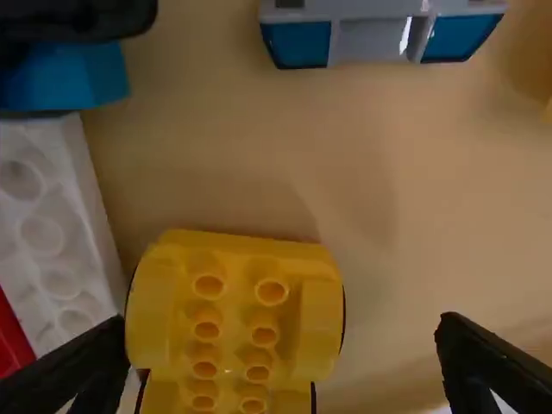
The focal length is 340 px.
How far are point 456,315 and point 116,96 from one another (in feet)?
0.34

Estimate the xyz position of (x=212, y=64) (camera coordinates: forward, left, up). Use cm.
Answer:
(8.7, 1.8, 3.8)

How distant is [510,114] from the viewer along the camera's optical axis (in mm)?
94

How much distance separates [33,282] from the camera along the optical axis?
0.10 metres

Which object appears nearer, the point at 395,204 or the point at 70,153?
the point at 70,153

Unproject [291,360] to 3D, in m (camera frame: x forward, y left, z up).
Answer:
(0.099, -0.002, -0.044)

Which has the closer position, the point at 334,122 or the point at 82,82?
the point at 82,82

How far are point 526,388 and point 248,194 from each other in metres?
0.08

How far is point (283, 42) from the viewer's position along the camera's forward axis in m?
0.07

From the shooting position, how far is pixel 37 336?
4.37 inches

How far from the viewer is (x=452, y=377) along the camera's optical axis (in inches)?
3.40

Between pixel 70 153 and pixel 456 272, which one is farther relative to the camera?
pixel 456 272

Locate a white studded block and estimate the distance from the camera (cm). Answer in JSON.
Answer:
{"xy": [59, 228], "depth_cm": 9.4}

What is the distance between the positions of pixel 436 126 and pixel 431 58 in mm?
23

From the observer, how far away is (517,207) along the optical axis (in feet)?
0.35

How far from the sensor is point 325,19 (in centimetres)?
6.8

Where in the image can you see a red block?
[10,341]

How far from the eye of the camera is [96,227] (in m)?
0.10

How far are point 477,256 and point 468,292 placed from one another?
0.02 m
